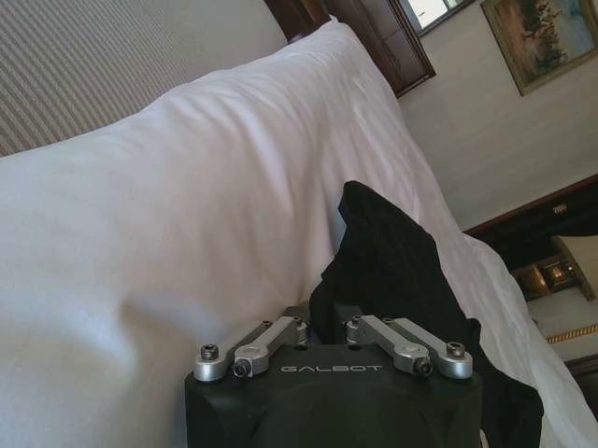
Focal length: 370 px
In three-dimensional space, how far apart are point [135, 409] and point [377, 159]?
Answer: It's about 0.56 metres.
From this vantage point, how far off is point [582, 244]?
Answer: Roughly 2.20 metres from the viewpoint.
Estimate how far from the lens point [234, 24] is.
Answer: 0.85 metres.
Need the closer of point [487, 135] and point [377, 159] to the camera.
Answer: Point [377, 159], I think.
